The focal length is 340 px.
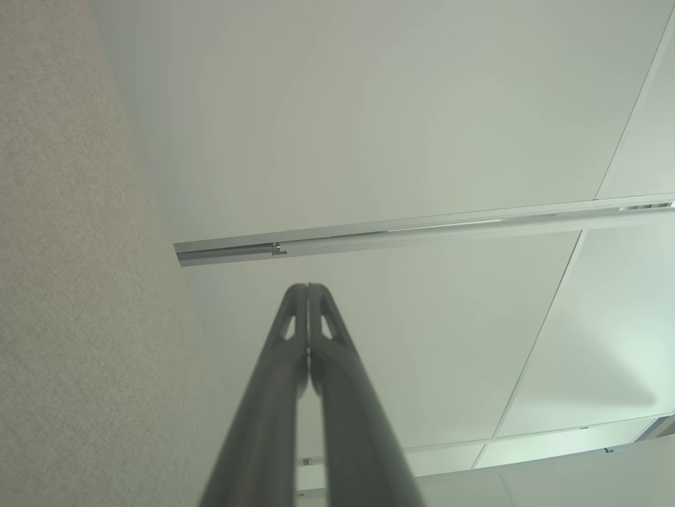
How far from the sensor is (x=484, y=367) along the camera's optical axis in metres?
1.13

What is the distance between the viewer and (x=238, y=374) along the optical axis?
3.287 feet

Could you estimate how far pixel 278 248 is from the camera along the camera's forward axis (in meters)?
0.80

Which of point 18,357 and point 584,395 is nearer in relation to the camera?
point 18,357

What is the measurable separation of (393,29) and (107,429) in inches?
26.40

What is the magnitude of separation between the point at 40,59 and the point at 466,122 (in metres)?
0.68

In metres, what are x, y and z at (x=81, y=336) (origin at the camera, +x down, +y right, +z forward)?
(0.055, -0.171, 0.212)

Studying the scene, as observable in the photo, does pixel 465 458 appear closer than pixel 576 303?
No

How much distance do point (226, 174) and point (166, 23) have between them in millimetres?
261

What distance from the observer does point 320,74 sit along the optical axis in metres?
0.61

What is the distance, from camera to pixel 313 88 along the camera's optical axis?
2.036 ft

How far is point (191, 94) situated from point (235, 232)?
286mm

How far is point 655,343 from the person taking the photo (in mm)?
1184

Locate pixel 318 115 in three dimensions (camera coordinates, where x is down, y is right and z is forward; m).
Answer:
(-0.257, -0.036, 0.648)

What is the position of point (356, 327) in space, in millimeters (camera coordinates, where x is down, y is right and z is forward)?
(207, 53, 963)

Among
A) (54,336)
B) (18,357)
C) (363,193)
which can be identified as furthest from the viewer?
(363,193)

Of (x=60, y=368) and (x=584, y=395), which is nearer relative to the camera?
(x=60, y=368)

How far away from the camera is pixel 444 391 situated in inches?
46.48

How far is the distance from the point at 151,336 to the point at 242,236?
469 millimetres

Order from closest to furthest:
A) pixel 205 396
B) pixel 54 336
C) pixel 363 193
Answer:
pixel 54 336 < pixel 205 396 < pixel 363 193

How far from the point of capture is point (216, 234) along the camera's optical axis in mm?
752

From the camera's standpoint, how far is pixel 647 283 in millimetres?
1014
